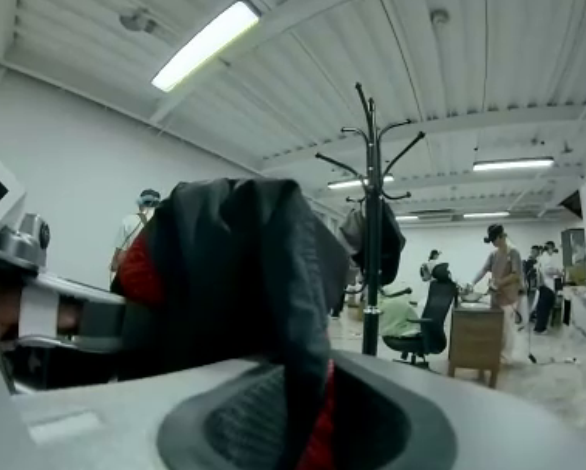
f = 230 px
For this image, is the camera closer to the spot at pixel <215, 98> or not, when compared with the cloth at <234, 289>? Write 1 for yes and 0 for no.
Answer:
0
